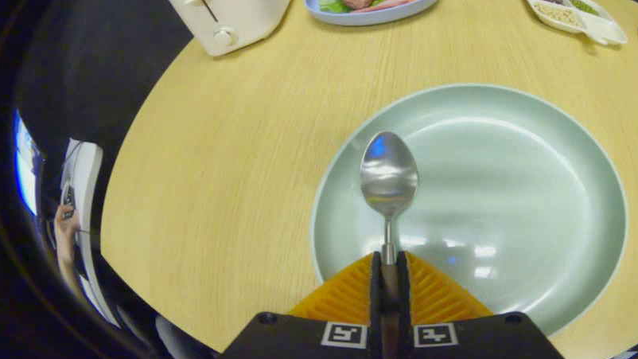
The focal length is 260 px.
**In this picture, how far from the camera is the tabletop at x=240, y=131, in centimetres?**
Approximately 24.5 cm.

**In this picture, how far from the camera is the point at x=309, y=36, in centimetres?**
Approximately 29.0 cm.

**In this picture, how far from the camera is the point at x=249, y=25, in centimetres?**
Approximately 26.8 cm.

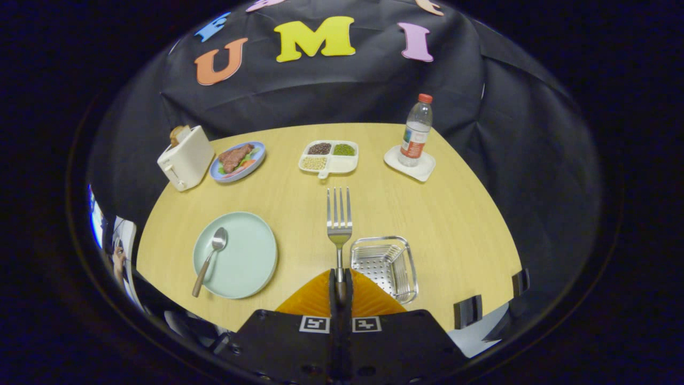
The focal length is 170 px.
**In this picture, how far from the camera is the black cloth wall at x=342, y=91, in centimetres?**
Approximately 65.6 cm.

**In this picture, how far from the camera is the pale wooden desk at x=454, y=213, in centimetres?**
Approximately 33.3 cm.

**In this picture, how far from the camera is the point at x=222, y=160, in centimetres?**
Approximately 45.8 cm.

